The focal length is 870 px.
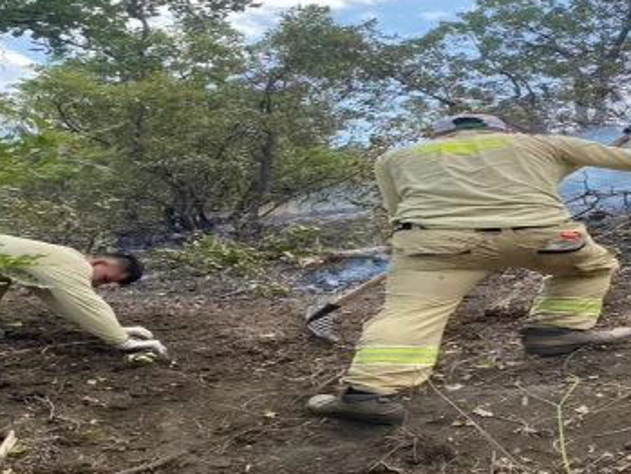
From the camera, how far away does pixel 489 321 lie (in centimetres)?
443

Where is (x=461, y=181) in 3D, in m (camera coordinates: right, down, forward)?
(0.55, -0.21, 3.31)

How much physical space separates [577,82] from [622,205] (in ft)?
5.83

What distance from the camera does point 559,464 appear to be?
2571 mm

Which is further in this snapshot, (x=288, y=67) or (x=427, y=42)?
(x=427, y=42)

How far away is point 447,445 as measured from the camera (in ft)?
9.00

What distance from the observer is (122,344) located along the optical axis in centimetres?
393

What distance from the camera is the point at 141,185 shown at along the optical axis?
28.2 feet

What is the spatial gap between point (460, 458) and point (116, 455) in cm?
110

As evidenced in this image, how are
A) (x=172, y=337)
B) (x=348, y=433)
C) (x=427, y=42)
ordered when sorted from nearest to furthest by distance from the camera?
(x=348, y=433)
(x=172, y=337)
(x=427, y=42)

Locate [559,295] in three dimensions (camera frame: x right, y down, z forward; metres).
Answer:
(0.98, 0.24, 3.60)

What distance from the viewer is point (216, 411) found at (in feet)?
10.9

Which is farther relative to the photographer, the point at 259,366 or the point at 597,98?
the point at 597,98

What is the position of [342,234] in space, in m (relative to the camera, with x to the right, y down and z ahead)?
(0.25, -0.03, 8.13)

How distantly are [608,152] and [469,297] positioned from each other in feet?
6.48

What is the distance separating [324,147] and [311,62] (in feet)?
2.94

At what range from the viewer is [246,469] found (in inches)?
107

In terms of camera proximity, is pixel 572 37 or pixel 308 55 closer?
pixel 308 55

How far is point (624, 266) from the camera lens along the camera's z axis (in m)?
5.41

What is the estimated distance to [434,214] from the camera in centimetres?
328

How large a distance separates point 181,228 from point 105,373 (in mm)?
5434

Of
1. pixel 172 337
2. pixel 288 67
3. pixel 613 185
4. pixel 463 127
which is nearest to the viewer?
pixel 463 127

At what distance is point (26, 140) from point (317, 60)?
7.26 m
